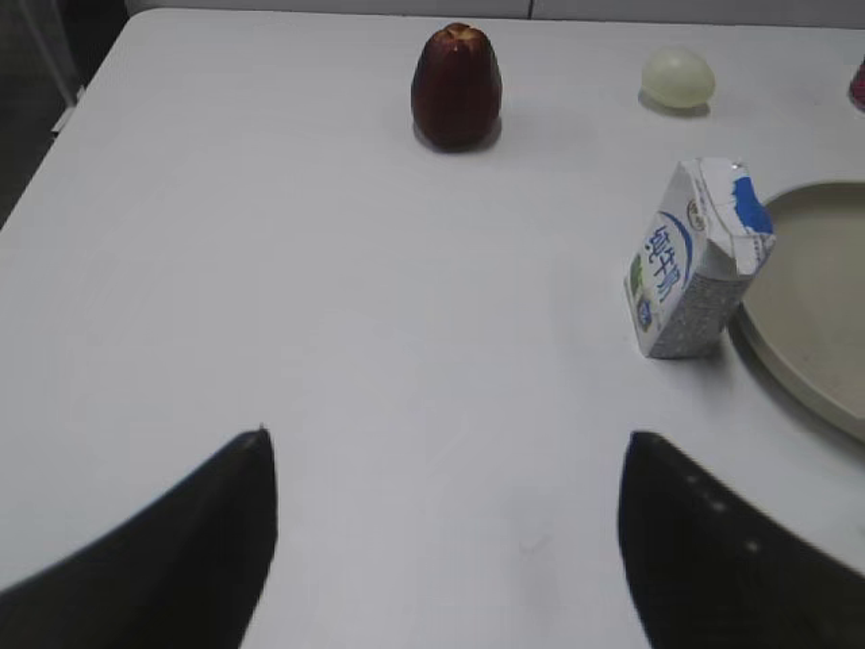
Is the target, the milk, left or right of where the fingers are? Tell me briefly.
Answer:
The side of the gripper that the milk is on is the right.
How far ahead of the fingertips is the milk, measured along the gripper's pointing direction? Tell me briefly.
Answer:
The axial distance from the jaws to the milk is 24.1 centimetres.
